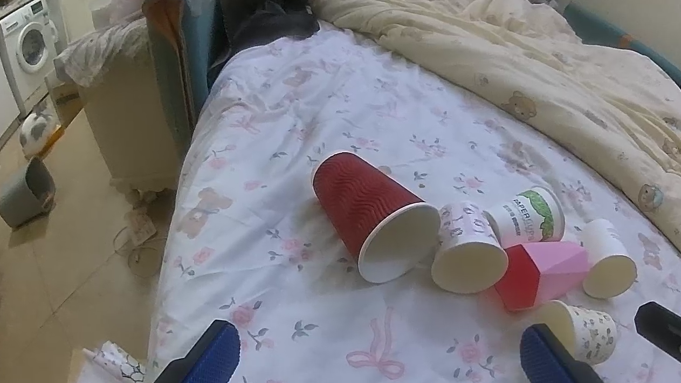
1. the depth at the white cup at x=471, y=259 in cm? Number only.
28.5
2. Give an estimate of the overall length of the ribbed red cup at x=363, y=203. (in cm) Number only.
13.3
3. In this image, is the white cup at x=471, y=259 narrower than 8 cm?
yep
